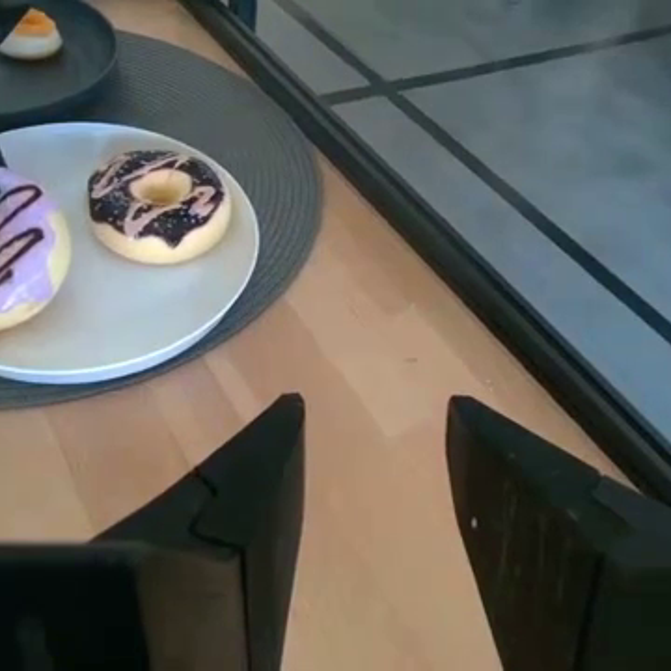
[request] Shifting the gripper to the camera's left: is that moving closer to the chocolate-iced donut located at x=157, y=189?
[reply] yes
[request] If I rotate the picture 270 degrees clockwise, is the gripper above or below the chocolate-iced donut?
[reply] above
